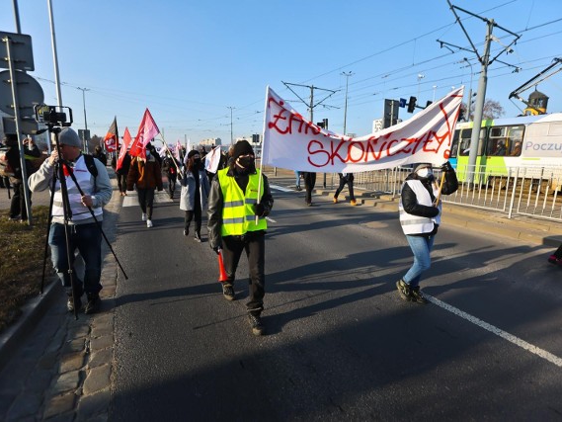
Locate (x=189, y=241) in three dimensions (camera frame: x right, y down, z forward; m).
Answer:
(-1.86, 0.62, 6.96)

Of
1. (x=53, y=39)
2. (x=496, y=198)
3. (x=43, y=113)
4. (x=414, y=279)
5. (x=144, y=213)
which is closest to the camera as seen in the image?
(x=43, y=113)

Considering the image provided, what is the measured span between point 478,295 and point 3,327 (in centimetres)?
519

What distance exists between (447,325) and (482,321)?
1.36 ft

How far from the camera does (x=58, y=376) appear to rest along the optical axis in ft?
9.08

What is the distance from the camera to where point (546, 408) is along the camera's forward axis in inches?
95.5

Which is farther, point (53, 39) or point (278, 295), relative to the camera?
point (53, 39)

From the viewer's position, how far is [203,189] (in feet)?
24.1

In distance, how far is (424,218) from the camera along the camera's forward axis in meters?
3.89

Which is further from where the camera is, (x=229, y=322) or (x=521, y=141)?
(x=521, y=141)

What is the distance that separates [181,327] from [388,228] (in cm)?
605

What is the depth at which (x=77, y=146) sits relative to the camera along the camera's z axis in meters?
3.52

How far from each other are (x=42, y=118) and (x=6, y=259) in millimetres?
2599

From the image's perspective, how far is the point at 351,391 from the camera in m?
2.59

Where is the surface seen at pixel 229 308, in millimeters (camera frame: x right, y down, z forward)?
(-592, 1127, 3958)

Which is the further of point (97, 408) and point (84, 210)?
point (84, 210)

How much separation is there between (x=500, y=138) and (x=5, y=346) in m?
18.7

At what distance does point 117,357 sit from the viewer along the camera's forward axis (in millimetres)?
3013

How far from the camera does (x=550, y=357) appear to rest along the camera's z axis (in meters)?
3.04

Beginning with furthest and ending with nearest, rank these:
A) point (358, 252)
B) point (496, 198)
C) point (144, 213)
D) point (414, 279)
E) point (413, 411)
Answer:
point (496, 198) > point (144, 213) > point (358, 252) > point (414, 279) > point (413, 411)

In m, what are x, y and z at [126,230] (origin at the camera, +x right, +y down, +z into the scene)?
(-3.56, 0.46, 7.93)

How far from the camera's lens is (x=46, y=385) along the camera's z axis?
2654mm

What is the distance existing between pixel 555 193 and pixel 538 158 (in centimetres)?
795
